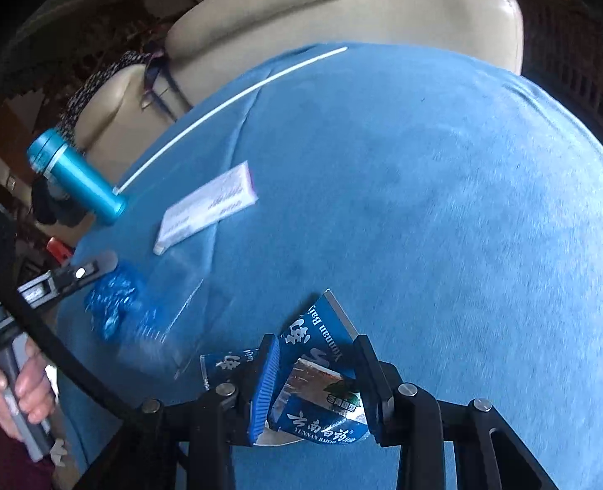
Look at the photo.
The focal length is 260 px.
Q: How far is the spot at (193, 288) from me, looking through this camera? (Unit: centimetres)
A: 19
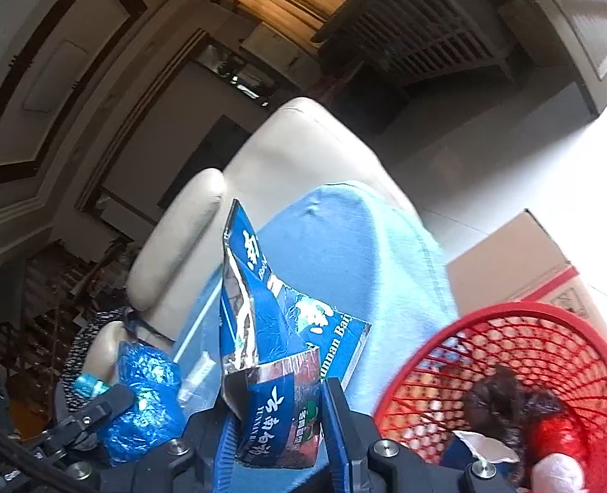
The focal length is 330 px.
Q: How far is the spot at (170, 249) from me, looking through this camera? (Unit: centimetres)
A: 97
